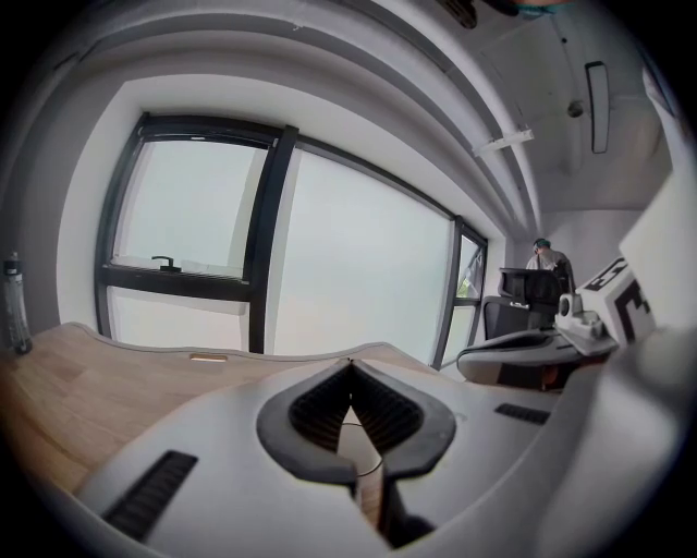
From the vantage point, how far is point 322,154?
87.0cm

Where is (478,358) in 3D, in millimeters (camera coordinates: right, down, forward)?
(110, 68, 110)

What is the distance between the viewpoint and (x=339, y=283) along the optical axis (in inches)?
39.83

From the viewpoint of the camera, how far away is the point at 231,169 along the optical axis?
0.65 metres

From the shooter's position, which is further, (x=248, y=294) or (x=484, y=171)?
(x=484, y=171)

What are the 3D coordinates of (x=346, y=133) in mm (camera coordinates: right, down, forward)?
(-10, -800, 736)

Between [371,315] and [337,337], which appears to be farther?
[371,315]

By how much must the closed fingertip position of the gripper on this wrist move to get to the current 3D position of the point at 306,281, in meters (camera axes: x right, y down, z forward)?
(-0.248, -0.034, 0.807)

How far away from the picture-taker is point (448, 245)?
1.55 m

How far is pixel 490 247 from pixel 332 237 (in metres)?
2.31

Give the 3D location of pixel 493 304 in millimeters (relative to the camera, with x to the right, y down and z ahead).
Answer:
(801, 146, 731)

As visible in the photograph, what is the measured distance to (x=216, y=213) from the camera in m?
0.66

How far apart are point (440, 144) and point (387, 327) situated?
1431mm

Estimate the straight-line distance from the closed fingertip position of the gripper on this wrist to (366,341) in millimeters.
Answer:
1120

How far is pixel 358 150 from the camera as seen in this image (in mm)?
878

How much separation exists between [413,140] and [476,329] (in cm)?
234.2

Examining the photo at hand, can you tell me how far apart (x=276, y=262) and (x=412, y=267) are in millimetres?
1025

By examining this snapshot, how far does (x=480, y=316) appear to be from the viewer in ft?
6.10

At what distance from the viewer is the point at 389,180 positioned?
1073mm

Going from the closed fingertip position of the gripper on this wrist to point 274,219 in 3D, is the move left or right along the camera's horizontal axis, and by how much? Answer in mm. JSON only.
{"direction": "left", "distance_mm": 353}

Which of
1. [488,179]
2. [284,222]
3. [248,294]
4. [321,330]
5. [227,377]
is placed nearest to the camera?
[227,377]

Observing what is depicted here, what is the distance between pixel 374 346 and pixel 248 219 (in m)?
0.85

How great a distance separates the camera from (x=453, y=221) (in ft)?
5.00

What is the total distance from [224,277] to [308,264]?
1.451 feet

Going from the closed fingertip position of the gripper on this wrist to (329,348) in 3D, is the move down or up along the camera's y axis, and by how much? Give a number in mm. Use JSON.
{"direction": "down", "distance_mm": 401}

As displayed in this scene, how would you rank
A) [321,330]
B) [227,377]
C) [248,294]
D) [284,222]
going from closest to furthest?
1. [227,377]
2. [248,294]
3. [284,222]
4. [321,330]

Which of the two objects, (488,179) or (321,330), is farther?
(488,179)
